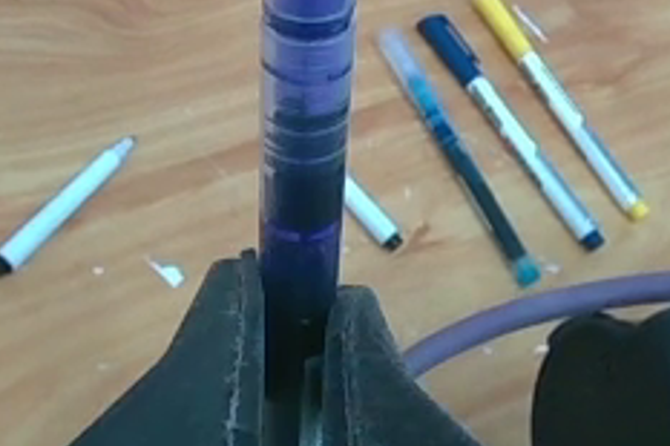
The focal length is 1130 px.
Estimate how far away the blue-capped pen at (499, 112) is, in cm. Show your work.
True size ~ 13.9 cm
Edges: (428, 17), (599, 245)
Apparent size = sqrt((599 - 428)**2 + (245 - 17)**2) = 285 px
Distance = focal length * true size / apparent size = 1130 * 13.9 / 285 = 55.1 cm
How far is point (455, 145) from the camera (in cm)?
52.6
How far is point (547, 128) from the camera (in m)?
0.56
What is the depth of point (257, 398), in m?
0.10
